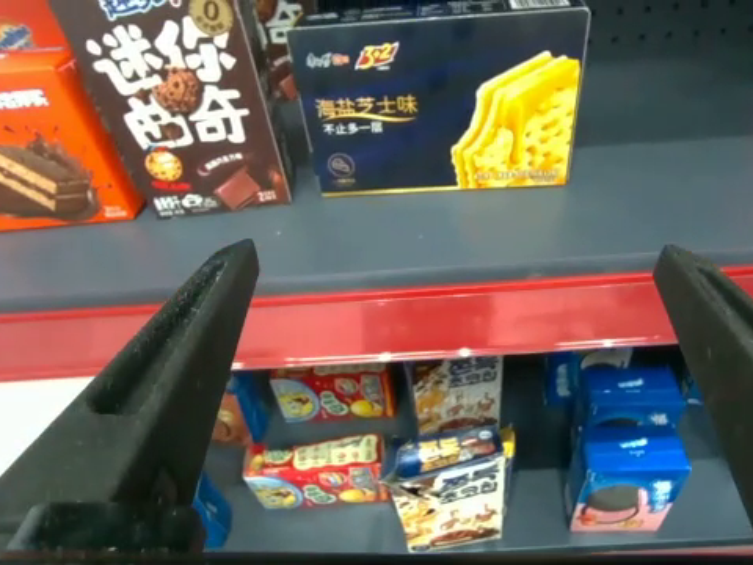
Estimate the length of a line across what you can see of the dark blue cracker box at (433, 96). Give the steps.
Real size ≈ 15.8 cm
Endpoints: (299, 102), (580, 91)
Size in the image = √((580 - 299)² + (102 - 91)²) = 281 px
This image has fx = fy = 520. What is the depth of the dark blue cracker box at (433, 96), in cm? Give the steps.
Distance = focal length · real size / size in the image = 520 · 15.8 / 281 = 29.2 cm
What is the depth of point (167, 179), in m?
0.311
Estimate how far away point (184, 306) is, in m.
0.094
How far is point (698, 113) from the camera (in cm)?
39.5
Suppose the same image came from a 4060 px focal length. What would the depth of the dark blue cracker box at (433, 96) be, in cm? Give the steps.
Distance = focal length · real size / size in the image = 4060 · 15.8 / 281 = 228.3 cm
